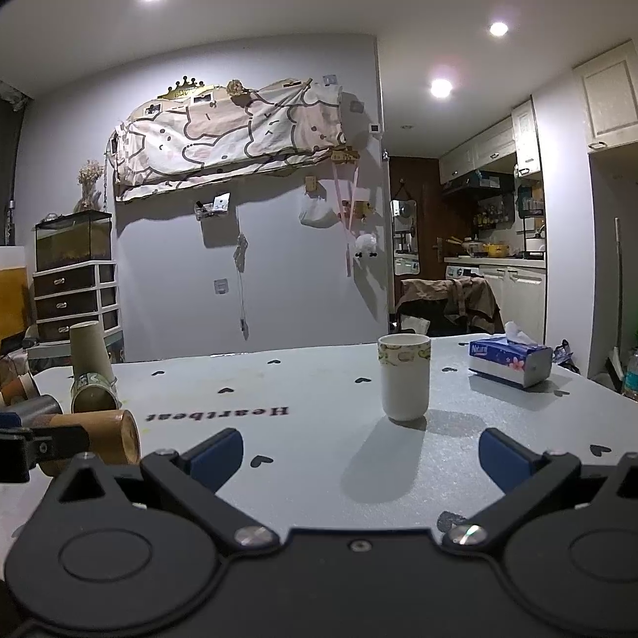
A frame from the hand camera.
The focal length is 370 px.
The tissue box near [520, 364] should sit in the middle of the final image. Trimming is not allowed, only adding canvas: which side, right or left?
Right
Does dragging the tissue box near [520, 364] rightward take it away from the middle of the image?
Yes
